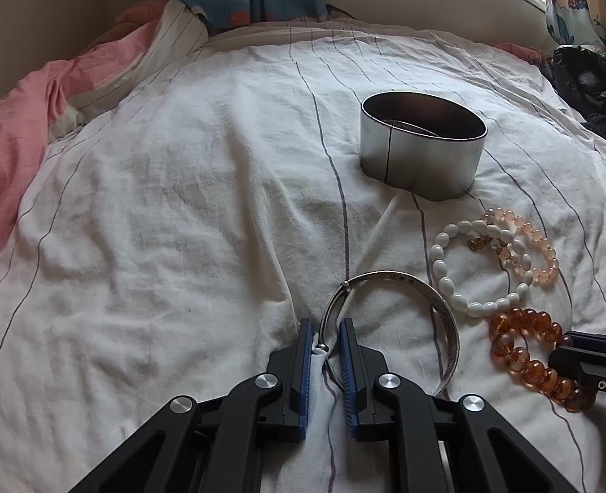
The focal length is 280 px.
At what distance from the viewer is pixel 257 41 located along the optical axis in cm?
57.0

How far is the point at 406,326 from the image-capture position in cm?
11.1

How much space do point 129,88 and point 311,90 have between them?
376 millimetres

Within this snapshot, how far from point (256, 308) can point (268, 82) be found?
1.072 ft

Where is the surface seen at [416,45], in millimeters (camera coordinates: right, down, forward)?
(300, -563, 568)

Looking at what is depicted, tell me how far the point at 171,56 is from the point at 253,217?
2.006 feet

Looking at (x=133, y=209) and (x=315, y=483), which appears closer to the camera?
(x=315, y=483)

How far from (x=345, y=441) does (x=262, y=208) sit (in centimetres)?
11.4

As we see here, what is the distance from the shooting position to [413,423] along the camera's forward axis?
57 millimetres

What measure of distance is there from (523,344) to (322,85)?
35.9 centimetres

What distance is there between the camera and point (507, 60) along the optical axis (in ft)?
1.923

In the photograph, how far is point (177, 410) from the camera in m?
0.063

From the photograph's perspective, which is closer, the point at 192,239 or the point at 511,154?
the point at 192,239

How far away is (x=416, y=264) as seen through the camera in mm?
132

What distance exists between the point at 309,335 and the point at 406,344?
0.041m

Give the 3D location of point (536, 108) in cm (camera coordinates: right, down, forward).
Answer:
(50.7, -31.8, 38.9)

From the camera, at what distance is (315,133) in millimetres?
226

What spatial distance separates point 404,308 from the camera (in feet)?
0.384

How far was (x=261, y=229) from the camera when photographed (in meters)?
0.136

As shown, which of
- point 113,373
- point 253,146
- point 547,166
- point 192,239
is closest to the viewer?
point 113,373

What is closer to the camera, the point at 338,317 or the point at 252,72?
the point at 338,317

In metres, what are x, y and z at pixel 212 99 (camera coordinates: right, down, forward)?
(-0.105, -0.167, 0.273)

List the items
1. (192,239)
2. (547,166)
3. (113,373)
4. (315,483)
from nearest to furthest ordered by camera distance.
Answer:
(315,483)
(113,373)
(192,239)
(547,166)
